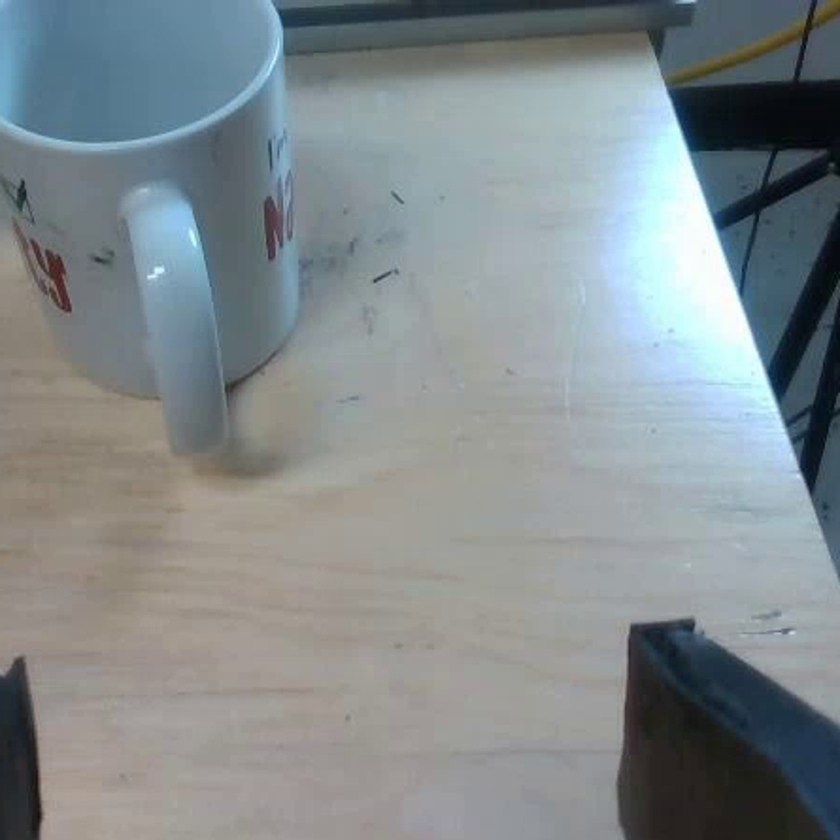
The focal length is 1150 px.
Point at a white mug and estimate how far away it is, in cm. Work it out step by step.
Position in the image: (134, 114)
Edges: (16, 231), (293, 218)
Size in pixels = √((293 - 16)² + (231 - 218)²) = 277 px
Actual size ≈ 7.7 cm
Distance from the camera = focal length · actual size / size in pixels = 1150 · 7.7 / 277 = 32.0 cm
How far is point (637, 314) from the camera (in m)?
0.365
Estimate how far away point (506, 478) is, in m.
0.331
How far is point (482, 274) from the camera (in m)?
0.378
